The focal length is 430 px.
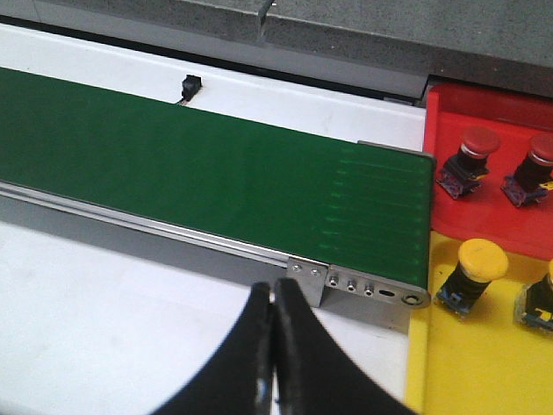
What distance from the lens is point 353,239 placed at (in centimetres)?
36.2

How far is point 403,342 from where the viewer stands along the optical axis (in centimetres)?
38.1

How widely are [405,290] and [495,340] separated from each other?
11.3 centimetres

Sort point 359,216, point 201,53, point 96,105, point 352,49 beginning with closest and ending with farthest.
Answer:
1. point 359,216
2. point 96,105
3. point 352,49
4. point 201,53

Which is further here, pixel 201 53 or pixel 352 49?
pixel 201 53

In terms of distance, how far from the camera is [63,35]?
0.67m

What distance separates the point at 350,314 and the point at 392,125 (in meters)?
0.27

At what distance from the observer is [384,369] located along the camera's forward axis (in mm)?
366

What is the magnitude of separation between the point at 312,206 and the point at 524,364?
21.9 centimetres

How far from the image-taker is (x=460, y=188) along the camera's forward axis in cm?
46.6

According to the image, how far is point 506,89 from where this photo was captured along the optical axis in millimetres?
532

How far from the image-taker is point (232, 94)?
590mm

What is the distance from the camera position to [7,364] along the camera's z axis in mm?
356

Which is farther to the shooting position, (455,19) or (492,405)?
(455,19)

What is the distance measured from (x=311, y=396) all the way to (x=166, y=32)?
633 millimetres

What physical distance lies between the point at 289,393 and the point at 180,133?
0.39 meters

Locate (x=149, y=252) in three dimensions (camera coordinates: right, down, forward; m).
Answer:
(-0.126, 0.044, 0.429)

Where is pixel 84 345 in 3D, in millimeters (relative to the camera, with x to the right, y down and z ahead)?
(-162, 116, 369)

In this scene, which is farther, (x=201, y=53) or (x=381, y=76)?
(x=201, y=53)

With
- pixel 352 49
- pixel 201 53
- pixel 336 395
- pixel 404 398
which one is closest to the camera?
pixel 336 395

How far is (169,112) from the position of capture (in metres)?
0.45

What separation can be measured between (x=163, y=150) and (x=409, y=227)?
0.24 metres

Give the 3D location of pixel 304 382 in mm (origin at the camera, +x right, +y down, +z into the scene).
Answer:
(4, 28, 70)
